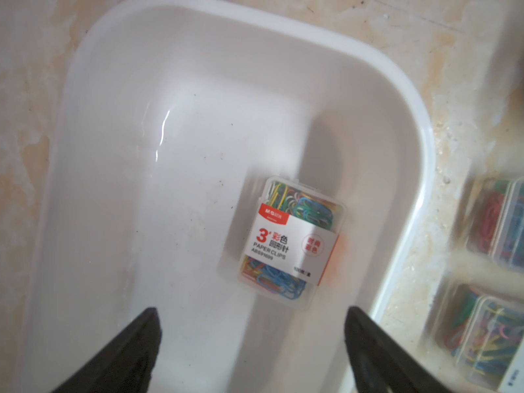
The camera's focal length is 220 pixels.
Prompt: distance from camera to the labelled paper clip case near 298,221? A rough figure will do.
Response: It's 130 millimetres away.

Prompt: lateral/vertical alignment correction for the labelled paper clip case near 298,221
A rough figure will do.
Response: Jog 28 millimetres right and 16 millimetres up.

